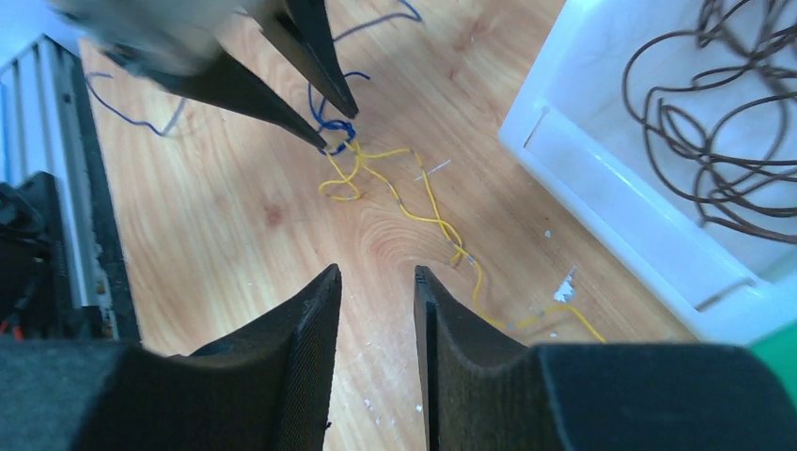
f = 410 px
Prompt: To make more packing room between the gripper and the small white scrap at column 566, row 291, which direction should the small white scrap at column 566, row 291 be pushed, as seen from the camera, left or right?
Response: Right

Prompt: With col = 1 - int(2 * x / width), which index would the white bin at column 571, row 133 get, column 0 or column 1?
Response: Column 0

